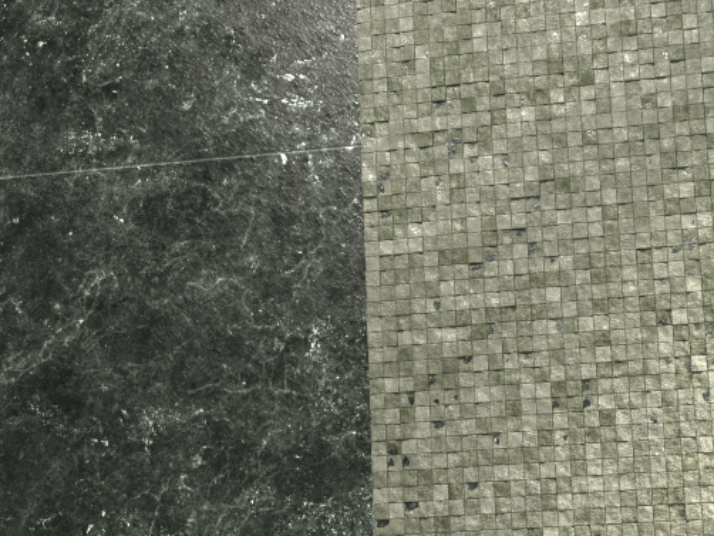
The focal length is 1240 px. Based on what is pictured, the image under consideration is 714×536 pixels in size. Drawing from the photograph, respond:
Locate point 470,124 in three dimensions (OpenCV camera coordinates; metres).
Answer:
(0.15, -0.19, 1.67)

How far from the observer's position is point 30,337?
6.15ft

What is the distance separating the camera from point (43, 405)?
1855 millimetres

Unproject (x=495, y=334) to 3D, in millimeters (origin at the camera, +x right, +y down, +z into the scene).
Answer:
(180, 88, 1629)

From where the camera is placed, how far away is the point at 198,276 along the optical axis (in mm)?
1794

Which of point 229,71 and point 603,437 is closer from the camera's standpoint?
point 603,437

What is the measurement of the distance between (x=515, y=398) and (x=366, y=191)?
350mm

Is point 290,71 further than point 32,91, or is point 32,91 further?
point 32,91

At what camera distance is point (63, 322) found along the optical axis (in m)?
1.86

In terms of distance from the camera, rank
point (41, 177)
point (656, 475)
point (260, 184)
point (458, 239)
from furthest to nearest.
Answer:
1. point (41, 177)
2. point (260, 184)
3. point (458, 239)
4. point (656, 475)

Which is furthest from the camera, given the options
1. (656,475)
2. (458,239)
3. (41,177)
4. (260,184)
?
(41,177)

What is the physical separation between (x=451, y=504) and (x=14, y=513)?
0.63m

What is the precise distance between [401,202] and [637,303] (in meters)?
0.35

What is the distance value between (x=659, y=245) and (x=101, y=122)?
82cm

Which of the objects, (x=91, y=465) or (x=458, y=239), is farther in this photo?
(x=91, y=465)

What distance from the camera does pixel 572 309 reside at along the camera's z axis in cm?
159

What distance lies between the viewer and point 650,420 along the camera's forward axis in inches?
60.7

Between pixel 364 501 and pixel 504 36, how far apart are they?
646mm

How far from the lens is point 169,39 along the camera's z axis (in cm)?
185

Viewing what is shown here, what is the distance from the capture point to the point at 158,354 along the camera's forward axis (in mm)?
1801

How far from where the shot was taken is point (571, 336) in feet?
5.21

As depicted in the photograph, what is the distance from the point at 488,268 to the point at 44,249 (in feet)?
2.13

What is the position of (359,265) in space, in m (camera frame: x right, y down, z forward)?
(0.01, 0.00, 1.71)
